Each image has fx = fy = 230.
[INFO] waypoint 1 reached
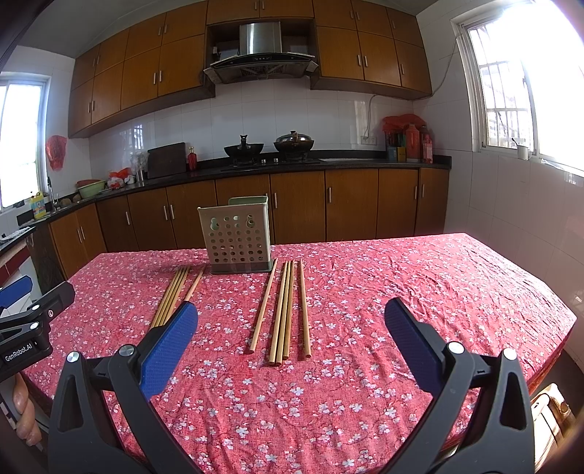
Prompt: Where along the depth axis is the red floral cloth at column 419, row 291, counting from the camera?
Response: 14.0 inches

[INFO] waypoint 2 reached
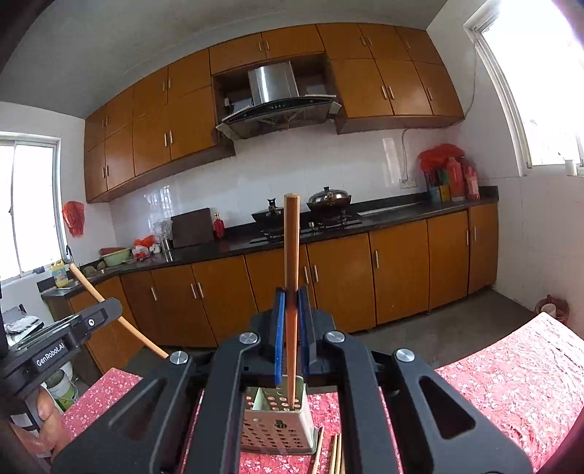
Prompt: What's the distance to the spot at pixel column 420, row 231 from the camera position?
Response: 50.9 inches

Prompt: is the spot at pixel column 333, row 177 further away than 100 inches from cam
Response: no

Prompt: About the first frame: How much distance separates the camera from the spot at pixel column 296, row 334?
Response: 11.5 inches

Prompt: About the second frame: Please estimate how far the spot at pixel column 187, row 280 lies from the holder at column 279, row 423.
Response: 55.4 inches

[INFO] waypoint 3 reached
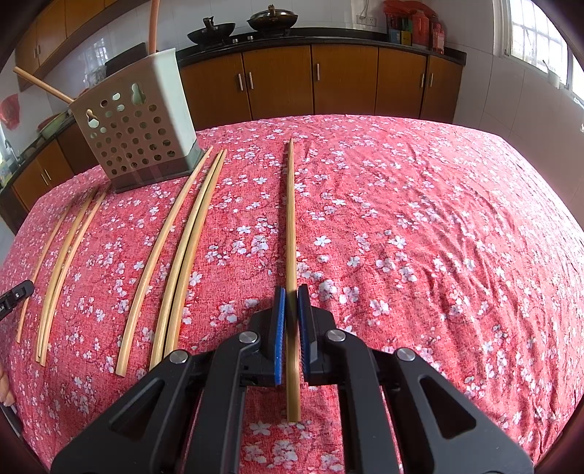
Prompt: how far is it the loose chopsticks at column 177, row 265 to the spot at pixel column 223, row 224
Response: 2.0 inches

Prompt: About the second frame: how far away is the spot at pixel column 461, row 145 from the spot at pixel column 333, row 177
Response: 51.0 inches

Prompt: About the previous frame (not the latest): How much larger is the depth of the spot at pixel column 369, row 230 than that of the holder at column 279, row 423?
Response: 43.7 inches

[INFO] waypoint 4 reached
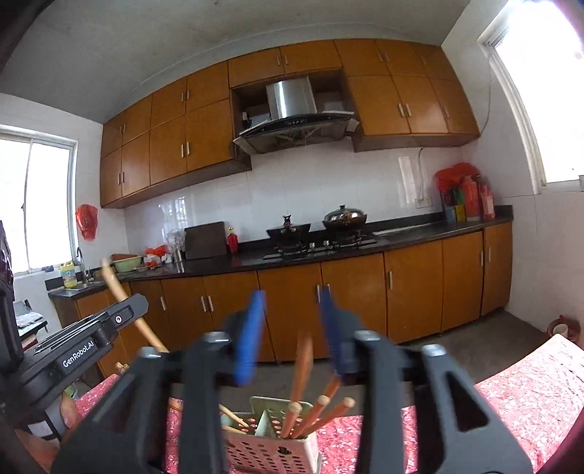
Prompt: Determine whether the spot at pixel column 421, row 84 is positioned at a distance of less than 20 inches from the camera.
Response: no

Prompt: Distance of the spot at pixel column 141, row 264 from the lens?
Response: 77.5 inches

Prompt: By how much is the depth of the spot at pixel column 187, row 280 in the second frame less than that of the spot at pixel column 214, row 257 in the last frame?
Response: 19.6 inches

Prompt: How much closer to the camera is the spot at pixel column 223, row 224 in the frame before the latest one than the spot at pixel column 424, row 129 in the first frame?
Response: 58.9 inches

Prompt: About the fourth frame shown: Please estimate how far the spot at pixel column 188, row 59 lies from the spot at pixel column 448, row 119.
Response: 96.3 inches

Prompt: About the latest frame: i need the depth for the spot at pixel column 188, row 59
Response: 60.8 inches

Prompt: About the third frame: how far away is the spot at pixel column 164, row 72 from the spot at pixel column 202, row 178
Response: 5.0 inches

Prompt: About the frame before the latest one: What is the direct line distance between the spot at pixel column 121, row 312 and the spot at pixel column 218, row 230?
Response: 4.1 inches

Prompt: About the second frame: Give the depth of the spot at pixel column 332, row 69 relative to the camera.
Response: 52.7 inches

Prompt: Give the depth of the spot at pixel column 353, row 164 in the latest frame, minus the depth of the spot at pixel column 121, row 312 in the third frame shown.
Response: 66.0 inches

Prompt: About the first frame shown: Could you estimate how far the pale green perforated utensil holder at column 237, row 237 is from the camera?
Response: 17.0 inches

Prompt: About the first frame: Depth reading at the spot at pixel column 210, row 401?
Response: 7.4 inches

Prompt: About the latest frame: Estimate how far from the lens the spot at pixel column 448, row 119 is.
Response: 51.6 inches

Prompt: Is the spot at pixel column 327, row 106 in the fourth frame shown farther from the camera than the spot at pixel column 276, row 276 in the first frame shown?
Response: yes

